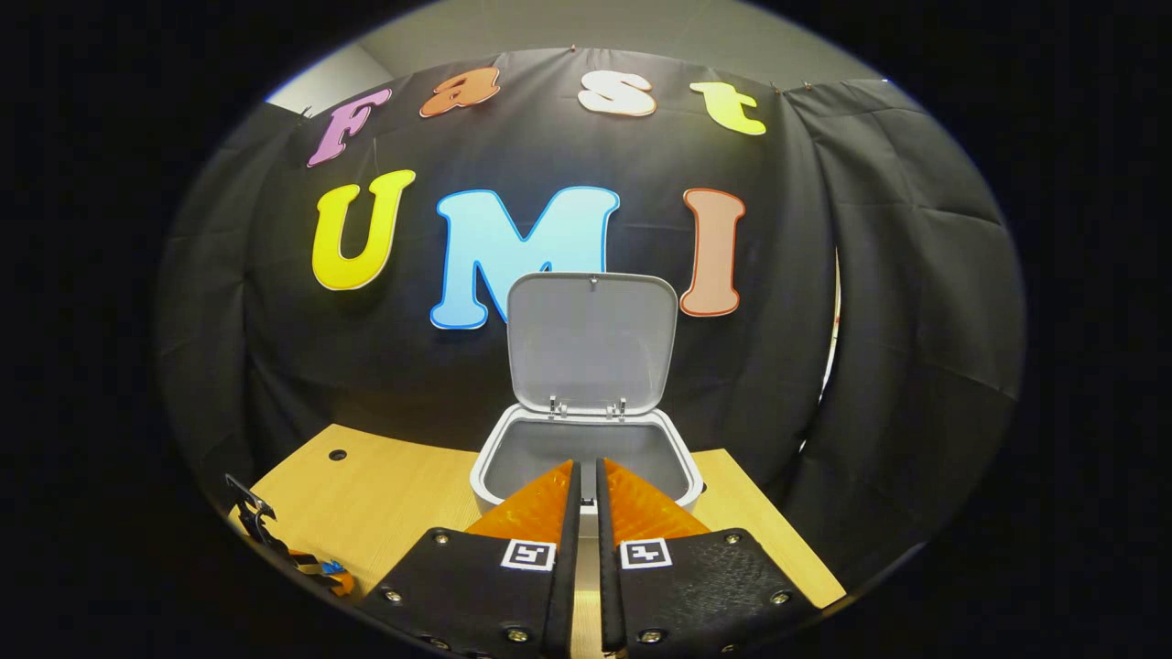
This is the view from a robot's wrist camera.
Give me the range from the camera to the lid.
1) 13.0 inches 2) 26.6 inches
1)
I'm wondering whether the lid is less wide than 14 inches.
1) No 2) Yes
2)
